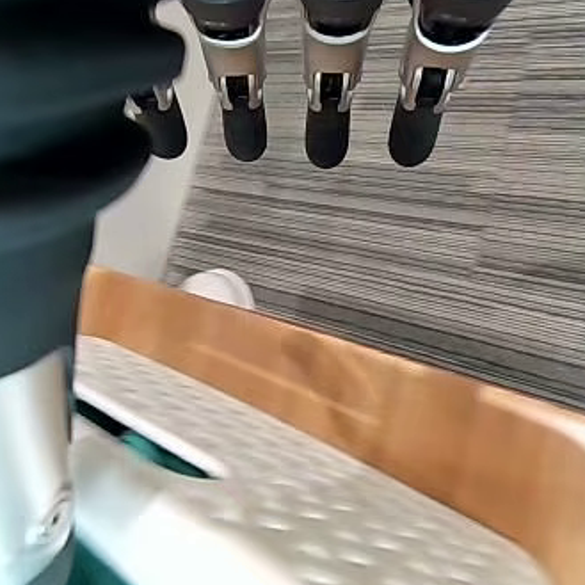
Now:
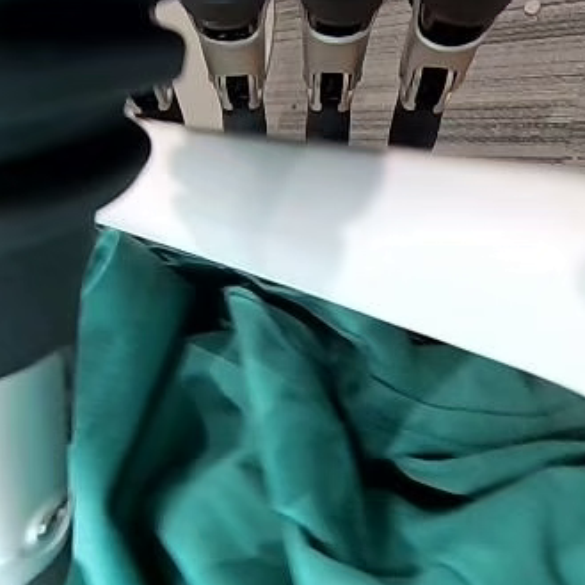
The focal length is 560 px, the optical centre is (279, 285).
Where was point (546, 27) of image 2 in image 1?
[473, 102]
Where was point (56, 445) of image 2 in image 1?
on the gripper
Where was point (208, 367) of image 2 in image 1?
hidden
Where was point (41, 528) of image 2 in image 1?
on the gripper
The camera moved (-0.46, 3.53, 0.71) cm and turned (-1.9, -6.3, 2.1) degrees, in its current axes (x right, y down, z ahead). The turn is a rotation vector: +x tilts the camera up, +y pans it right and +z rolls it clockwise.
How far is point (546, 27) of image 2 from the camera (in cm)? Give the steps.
In image 1: (473, 102)
Lens distortion: small
Corrected for the turn = (473, 102) rotated by (1.9, 6.3, -2.1) degrees = (540, 64)
Parallax in y = 64 - 27 = 37 px
Pixels from centre = 64 - 285 = -221 px
Depth = (focal length * move down - pixels from centre * move ahead) / parallax = (560 * 3.53 - (-221) * 0.71) / 37 = (1976.8 - (-156.91)) / 37 = 2133.71 / 37 = 57.7 cm
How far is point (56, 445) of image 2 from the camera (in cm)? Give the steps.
In image 1: it moves with the camera, so can't triangulate
Estimated depth ≈ 7.1 cm
